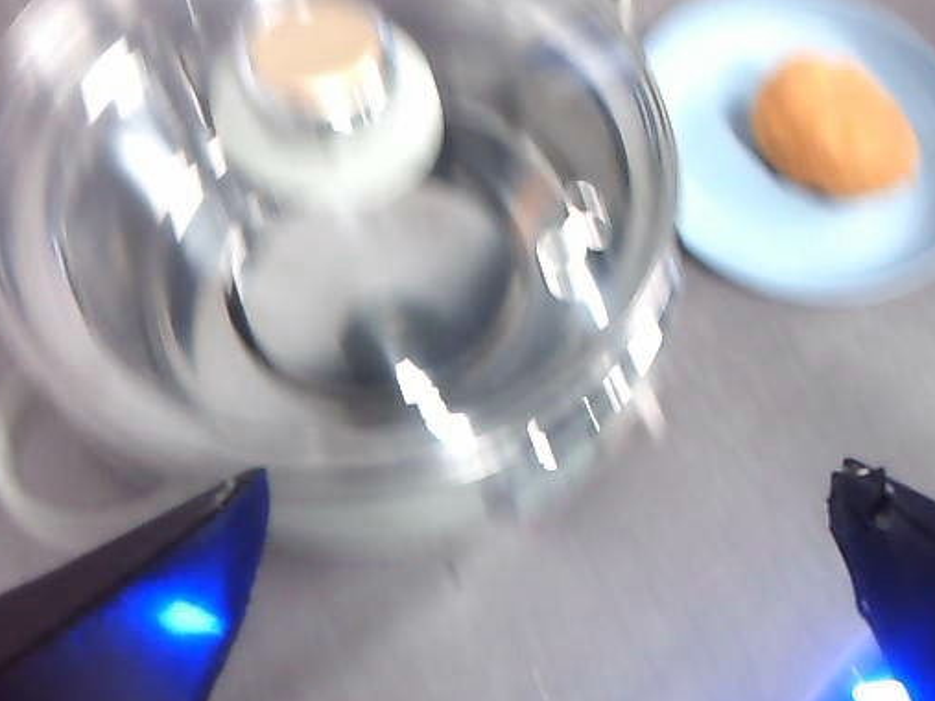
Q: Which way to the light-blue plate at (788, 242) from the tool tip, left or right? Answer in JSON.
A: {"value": "right"}
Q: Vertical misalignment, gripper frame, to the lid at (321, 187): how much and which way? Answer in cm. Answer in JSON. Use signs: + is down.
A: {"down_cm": -1.9}
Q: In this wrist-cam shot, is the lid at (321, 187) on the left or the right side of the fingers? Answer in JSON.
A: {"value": "left"}
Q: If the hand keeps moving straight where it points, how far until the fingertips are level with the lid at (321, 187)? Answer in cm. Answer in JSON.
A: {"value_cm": 14.7}
